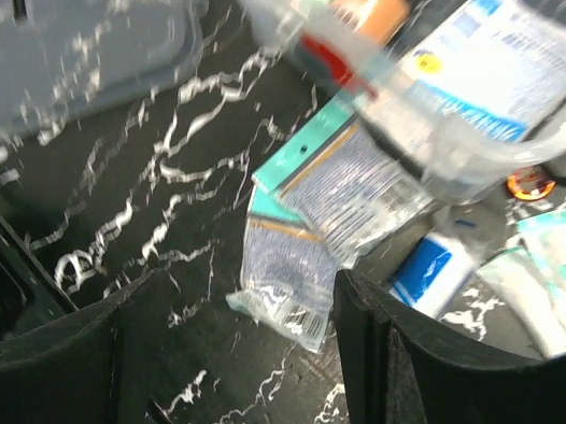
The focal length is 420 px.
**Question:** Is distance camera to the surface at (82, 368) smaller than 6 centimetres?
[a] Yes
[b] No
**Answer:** [b]

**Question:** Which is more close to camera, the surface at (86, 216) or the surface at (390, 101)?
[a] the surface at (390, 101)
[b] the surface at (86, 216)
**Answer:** [a]

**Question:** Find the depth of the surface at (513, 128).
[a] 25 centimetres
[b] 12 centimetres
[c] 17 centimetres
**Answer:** [a]

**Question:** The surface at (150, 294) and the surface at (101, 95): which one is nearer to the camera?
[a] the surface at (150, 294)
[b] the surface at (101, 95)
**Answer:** [a]

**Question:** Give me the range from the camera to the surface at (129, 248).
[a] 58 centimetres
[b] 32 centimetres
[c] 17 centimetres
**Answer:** [b]

